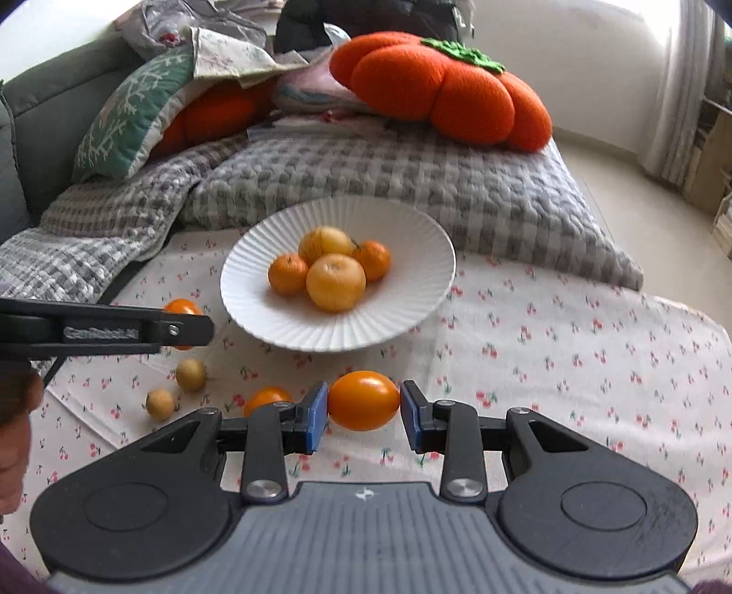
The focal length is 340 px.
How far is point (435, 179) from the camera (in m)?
0.36
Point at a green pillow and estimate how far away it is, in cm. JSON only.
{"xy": [133, 120], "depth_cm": 39.1}
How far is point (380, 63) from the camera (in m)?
0.36
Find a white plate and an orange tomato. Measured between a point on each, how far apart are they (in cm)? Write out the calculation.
White plate: pixel (395, 304), depth ≈ 28.1 cm
Orange tomato: pixel (364, 399), depth ≈ 13.1 cm
Gap across the image ≈ 4.7 cm
Depth gap = 28.1 − 13.1 = 15.0 cm
Distance = √(gap across the image² + depth gap²) = √(4.7² + 15.0²) = 15.7 cm
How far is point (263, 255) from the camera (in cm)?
33.0
